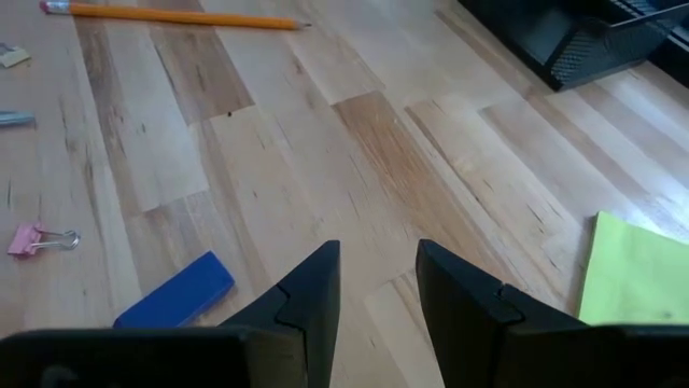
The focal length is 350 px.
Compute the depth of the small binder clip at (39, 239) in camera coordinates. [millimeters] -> 160
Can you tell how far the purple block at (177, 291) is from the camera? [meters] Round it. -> 0.15
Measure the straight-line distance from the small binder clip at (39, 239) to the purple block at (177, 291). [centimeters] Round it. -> 7
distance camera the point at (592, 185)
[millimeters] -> 217
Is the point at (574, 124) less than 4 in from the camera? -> no
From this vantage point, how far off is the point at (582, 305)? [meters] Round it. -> 0.17
